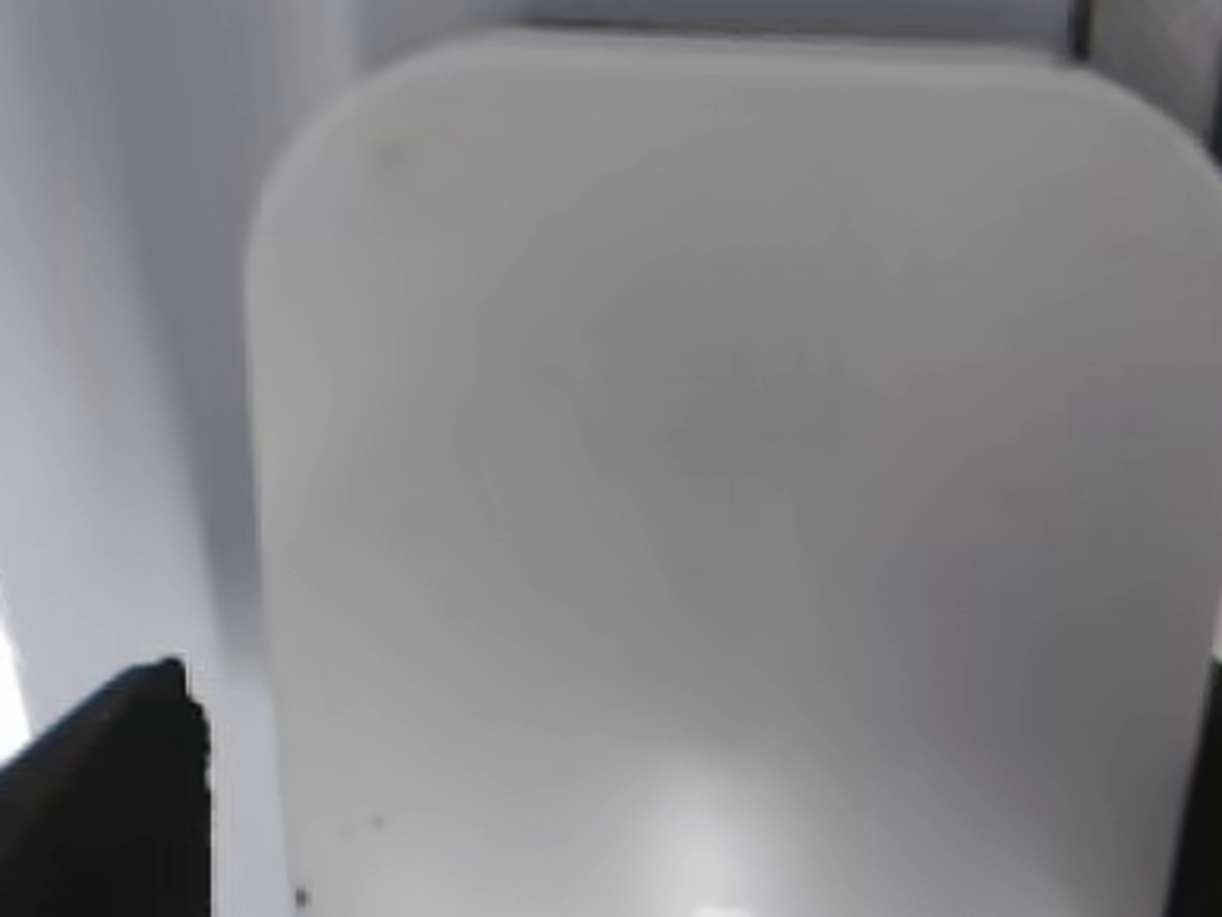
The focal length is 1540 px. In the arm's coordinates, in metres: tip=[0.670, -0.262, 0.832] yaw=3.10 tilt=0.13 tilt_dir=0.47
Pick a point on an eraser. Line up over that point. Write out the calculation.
Eraser: at (744, 594)
Where the gripper would land: (656, 761)
Gap right in the picture ≈ 0.007 m
Gap up in the picture ≈ 0.025 m
Picture right, in the arm's axes = (cos(yaw), sin(yaw)) = (cos(3.10), sin(3.10)) = (-0.999, 0.042)
Picture up, in the arm's axes = (-sin(yaw), cos(yaw)) = (-0.042, -0.999)
Move = gap right * picture right + gap up * picture up = 0.007 * (-0.999, 0.042) + 0.025 * (-0.042, -0.999) = (-0.008, -0.025) m
Goal = tip + move = (0.670, -0.262) + (-0.008, -0.025) = (0.662, -0.287) m
Distance to move = sqrt((-0.008)^2 + (-0.025)^2) = 0.026 m
Lined up before the move (within 0.02 m)? 0.026 >= 0.02, so no
